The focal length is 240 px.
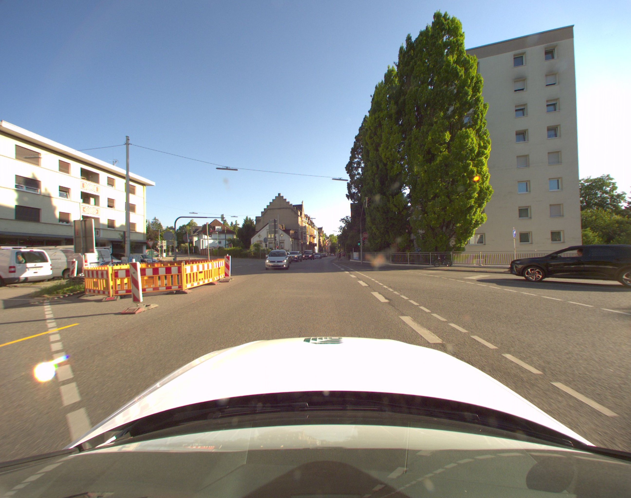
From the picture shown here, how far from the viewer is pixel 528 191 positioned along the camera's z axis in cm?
2565

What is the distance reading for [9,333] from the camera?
4772 millimetres

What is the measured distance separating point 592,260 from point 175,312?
15018 millimetres

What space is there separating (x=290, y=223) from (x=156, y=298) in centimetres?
6767

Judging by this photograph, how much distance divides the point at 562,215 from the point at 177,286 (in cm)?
3481

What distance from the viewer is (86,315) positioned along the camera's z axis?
19.4 ft

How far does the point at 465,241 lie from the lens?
849 inches

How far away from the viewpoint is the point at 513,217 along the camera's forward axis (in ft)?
84.5

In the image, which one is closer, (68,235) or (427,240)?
(427,240)

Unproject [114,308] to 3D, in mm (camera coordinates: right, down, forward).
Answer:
(-5706, 1682, 6550)

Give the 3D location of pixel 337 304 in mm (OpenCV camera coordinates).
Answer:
(492, 1529, 6486)

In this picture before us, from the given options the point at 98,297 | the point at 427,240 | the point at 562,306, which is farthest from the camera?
the point at 427,240

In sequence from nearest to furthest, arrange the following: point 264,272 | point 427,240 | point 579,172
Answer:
1. point 264,272
2. point 427,240
3. point 579,172

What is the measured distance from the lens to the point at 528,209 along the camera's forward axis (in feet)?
84.6

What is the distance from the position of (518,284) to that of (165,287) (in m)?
13.6

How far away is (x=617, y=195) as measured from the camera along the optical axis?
182ft

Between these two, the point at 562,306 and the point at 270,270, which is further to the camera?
the point at 270,270

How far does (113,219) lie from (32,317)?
33076mm

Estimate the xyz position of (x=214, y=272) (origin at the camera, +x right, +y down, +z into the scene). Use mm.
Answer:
(-5000, 1178, 11221)

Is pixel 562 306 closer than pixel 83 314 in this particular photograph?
Yes

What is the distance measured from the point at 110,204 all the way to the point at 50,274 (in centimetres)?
2478

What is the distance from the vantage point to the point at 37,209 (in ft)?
76.3

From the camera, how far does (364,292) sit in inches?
318
